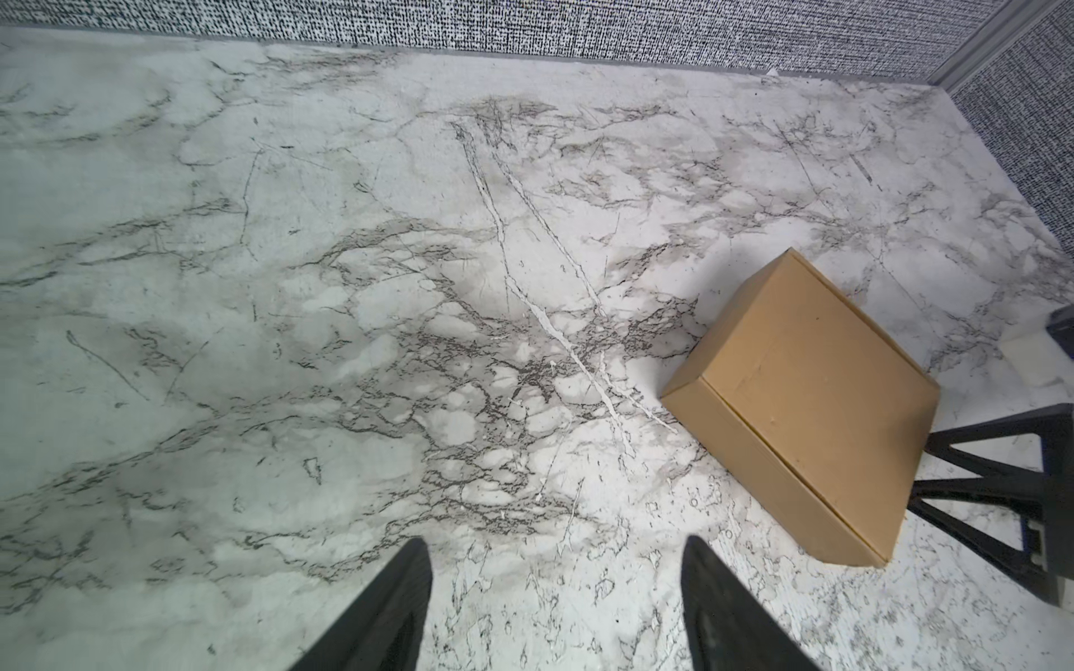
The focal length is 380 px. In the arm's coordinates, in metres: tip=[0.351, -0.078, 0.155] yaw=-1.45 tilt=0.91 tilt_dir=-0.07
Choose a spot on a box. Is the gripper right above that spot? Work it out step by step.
Box: at (814, 395)
Going straight down, the gripper lands at: (492, 534)
Error right in the image ≈ 0.198 m
Error up in the image ≈ 0.077 m
Image right, in the arm's axes = (cos(yaw), sin(yaw)) = (cos(-1.45), sin(-1.45)) = (0.121, -0.993)
Image up, in the arm's axes = (-sin(yaw), cos(yaw)) = (0.993, 0.121)
Move = error right * image right + error up * image up = 0.198 * (0.121, -0.993) + 0.077 * (0.993, 0.121) = (0.100, -0.187) m
Target = tip + move = (0.351, -0.078) + (0.100, -0.187) = (0.451, -0.265) m
Length of the move = sqrt(0.100^2 + (-0.187)^2) = 0.212 m
Lined up (within 0.02 m)? 0.212 >= 0.02, so no
